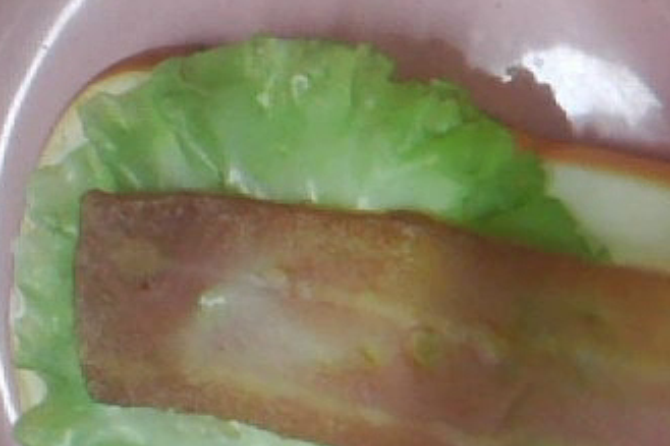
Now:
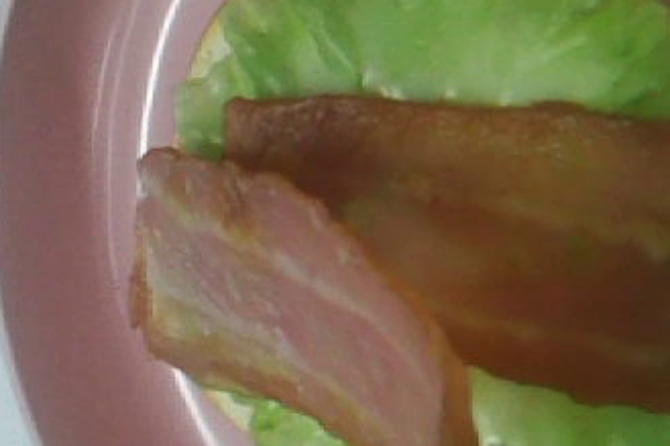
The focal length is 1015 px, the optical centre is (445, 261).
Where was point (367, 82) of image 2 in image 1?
[230, 181]
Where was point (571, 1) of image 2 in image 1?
[425, 123]
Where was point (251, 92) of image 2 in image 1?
[110, 185]
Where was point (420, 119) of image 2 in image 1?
[281, 218]
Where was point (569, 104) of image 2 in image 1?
[420, 215]
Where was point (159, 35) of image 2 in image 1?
[8, 112]
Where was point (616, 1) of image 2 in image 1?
[465, 126]
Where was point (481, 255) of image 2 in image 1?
[339, 349]
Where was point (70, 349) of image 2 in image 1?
out of view
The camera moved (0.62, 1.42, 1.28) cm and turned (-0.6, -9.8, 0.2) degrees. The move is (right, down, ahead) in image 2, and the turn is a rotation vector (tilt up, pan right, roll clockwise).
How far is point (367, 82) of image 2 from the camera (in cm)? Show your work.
In image 1: (230, 181)
Lens distortion: small
Without the rotation = (230, 181) rotated by (0.6, 9.8, -0.2) degrees = (406, 173)
Parallax in y = 173 - 82 = 91 px
Pixels from centre = 173 - 261 = -88 px
Depth = (focal length * move down - pixels from centre * move ahead) / parallax = (1015 * 1.42 - (-88) * 1.28) / 91 = (1441.3 - (-112.64)) / 91 = 1553.94 / 91 = 17.1 cm
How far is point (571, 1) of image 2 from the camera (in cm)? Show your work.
In image 1: (425, 123)
Lens distortion: small
Without the rotation = (425, 123) rotated by (0.6, 9.8, -0.2) degrees = (599, 110)
Parallax in y = 110 - 1 = 109 px
Pixels from centre = 110 - 261 = -151 px
Depth = (focal length * move down - pixels from centre * move ahead) / parallax = (1015 * 1.42 - (-151) * 1.28) / 109 = (1441.3 - (-193.28)) / 109 = 1634.58 / 109 = 15.0 cm
